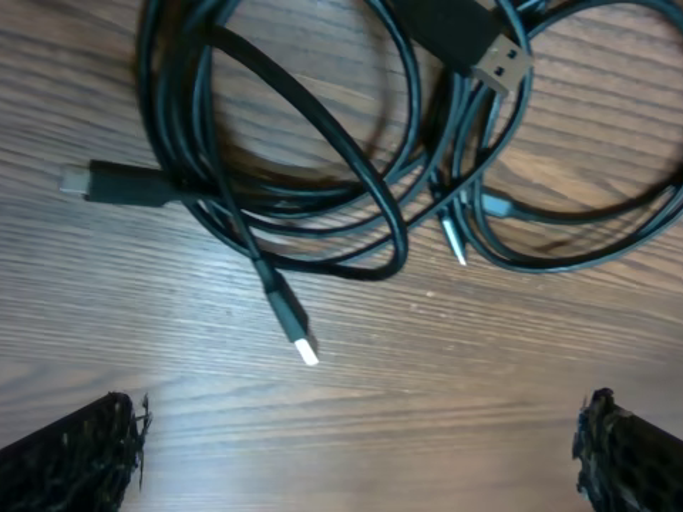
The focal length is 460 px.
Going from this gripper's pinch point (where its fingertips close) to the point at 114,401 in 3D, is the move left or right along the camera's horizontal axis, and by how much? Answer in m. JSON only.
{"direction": "left", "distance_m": 0.048}

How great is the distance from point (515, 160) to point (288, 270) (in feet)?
0.360

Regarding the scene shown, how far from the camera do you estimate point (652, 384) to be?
0.335m

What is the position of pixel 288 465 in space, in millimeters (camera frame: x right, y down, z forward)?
(-36, 142, 314)

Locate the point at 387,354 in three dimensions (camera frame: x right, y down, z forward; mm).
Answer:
(26, 56, 261)

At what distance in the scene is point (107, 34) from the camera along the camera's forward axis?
0.146 meters

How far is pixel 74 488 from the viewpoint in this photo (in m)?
0.080

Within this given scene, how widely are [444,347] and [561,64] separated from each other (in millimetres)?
159

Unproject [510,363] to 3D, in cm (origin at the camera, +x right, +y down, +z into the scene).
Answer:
(10.7, 6.8, 28.6)

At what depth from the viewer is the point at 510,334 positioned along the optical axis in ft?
0.884

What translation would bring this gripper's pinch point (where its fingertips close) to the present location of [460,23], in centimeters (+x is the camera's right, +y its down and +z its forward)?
(2.8, -9.7, 2.8)

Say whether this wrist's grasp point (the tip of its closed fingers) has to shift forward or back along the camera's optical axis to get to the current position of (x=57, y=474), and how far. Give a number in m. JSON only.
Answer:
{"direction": "back", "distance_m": 0.020}

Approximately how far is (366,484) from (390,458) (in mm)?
36

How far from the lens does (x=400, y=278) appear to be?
0.227 meters

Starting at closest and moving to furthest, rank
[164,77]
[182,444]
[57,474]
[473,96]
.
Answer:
[57,474] < [164,77] < [473,96] < [182,444]

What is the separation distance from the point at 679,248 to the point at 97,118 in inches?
11.39

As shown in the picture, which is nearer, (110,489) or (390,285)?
(110,489)

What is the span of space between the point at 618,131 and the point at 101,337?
251mm

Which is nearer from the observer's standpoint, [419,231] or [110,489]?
[110,489]

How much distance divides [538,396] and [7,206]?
12.50 inches

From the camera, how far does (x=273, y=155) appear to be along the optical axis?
17.9 cm

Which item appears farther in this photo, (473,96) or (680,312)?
(680,312)

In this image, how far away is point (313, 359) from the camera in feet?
0.623

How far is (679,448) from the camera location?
2.72 inches

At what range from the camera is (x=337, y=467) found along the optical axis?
0.325 meters

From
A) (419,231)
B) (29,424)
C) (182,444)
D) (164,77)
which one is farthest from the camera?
(182,444)

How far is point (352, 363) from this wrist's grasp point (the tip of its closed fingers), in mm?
167
